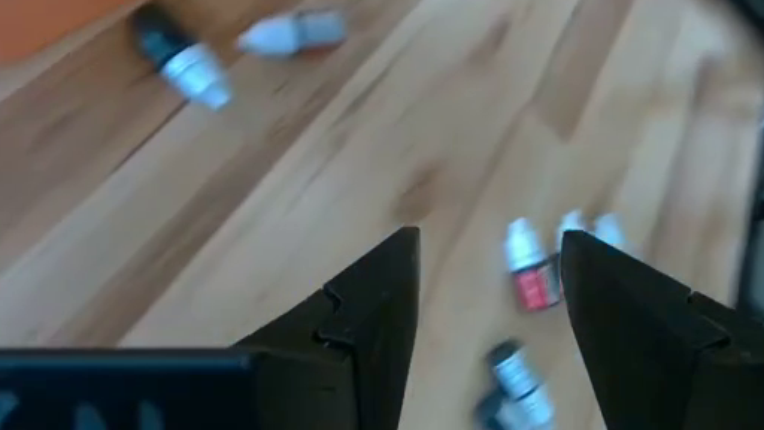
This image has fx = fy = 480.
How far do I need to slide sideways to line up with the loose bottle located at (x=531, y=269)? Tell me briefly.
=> My estimate is 3.1 centimetres to the right.
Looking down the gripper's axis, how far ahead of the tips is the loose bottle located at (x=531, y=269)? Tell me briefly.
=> About 13.3 centimetres, forward only.
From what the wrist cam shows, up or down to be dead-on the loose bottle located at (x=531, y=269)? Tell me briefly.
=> In the picture, down.
